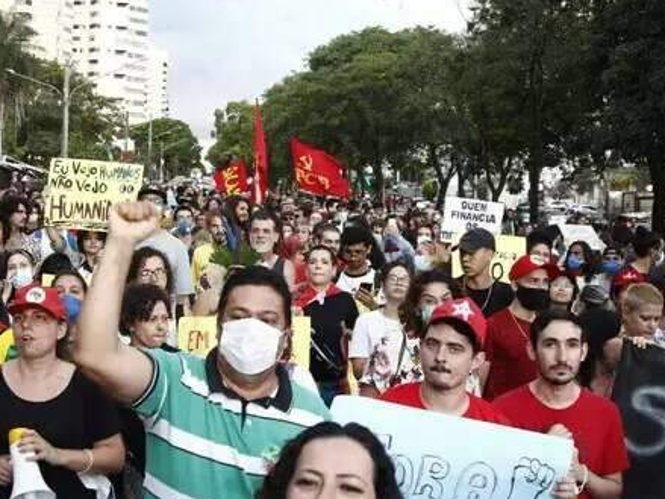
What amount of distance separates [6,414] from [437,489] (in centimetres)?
156

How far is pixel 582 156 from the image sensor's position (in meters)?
32.7

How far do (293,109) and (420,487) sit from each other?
5486 centimetres

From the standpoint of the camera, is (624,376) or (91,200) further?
(91,200)

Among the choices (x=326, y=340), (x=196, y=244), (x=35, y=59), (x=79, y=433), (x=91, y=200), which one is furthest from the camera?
(x=35, y=59)

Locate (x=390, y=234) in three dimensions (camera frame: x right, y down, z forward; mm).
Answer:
(634, -167, 12682)

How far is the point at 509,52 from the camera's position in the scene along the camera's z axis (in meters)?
27.2

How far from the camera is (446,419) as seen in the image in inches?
150

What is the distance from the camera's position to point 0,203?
34.9ft

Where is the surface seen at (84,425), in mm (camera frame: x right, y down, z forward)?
(-907, 642, 4134)

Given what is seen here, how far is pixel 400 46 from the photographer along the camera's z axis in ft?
201

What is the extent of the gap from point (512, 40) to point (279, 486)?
25.2 m

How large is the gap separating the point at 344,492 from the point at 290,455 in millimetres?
215

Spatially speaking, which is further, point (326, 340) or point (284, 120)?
point (284, 120)

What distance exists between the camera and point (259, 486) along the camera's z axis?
11.1 feet

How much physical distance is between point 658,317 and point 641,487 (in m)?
1.44

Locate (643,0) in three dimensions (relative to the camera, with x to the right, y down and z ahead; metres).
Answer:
(5.63, -4.51, 21.13)

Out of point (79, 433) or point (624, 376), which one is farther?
point (624, 376)

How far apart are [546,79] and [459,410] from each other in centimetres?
2415

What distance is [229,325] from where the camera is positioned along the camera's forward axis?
3613 millimetres

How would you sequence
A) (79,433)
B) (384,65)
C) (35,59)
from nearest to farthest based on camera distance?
1. (79,433)
2. (384,65)
3. (35,59)

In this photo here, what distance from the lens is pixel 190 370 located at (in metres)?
3.51

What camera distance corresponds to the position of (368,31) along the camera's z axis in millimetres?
64673
